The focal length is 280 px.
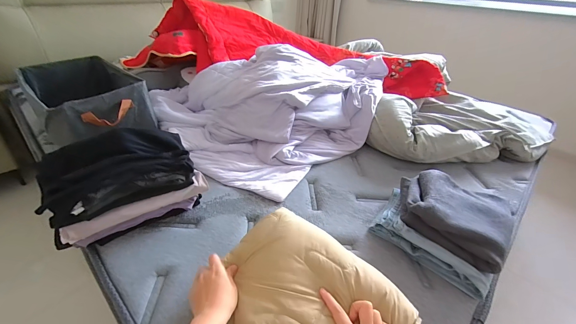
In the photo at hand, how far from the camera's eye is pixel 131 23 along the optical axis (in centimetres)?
167.8

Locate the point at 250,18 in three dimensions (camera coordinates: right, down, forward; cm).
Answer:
(-18.4, -70.7, 136.0)

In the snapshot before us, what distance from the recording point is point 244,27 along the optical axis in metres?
1.32

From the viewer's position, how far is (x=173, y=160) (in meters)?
0.63

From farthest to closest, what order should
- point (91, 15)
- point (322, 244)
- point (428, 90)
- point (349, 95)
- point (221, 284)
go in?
point (91, 15), point (428, 90), point (349, 95), point (322, 244), point (221, 284)

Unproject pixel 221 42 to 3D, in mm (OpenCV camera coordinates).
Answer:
(-291, -520, 1203)

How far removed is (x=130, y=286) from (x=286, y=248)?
0.32 meters

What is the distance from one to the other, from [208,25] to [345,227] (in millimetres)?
1053

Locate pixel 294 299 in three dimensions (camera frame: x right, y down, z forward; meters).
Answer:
(0.009, 0.216, 0.431)

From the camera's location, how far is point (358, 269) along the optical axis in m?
0.47

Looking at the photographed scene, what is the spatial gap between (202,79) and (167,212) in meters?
0.64

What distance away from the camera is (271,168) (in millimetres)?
849

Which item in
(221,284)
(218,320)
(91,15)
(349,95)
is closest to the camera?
(218,320)

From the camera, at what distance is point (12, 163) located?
1.39 meters

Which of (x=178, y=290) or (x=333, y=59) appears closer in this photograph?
(x=178, y=290)

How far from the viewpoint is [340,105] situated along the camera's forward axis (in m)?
1.06

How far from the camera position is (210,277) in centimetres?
45.6

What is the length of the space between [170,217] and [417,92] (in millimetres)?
1108

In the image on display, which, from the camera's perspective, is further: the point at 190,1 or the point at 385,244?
the point at 190,1

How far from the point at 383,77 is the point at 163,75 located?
3.157ft

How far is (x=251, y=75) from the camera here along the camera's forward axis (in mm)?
1031

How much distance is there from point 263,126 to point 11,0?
4.413ft

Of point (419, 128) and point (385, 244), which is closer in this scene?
point (385, 244)
